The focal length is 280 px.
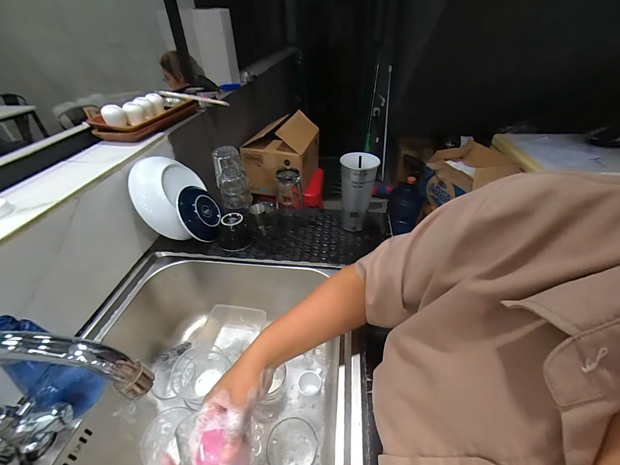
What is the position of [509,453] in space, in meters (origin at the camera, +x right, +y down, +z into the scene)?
(0.119, 0.132, 0.167)

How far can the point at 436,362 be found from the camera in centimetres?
24.1

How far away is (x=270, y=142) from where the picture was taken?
1.181 m

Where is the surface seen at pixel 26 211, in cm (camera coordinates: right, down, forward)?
(-43.9, -3.2, 43.3)

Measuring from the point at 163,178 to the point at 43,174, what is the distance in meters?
0.201

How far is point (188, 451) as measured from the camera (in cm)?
32.4

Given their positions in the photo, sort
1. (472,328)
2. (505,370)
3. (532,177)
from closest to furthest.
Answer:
1. (505,370)
2. (472,328)
3. (532,177)

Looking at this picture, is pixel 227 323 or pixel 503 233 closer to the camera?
pixel 503 233

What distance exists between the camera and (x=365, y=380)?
1.386 feet

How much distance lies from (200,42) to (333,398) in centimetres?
128.8

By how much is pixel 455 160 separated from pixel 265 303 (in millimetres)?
1674

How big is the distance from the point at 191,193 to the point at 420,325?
0.587 metres

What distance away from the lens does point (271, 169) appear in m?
1.228

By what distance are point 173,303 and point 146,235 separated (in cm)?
18.7

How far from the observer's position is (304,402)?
59.3 centimetres

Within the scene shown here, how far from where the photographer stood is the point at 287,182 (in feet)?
2.144

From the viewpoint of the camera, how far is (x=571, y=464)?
0.449ft

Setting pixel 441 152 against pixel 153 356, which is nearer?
pixel 153 356

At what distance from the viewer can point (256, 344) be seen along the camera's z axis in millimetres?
390

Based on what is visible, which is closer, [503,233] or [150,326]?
[503,233]

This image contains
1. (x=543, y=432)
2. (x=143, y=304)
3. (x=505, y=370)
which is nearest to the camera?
(x=543, y=432)

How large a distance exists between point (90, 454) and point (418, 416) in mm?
582

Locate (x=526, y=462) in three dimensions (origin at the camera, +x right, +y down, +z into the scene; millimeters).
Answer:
(122, 129, 157)
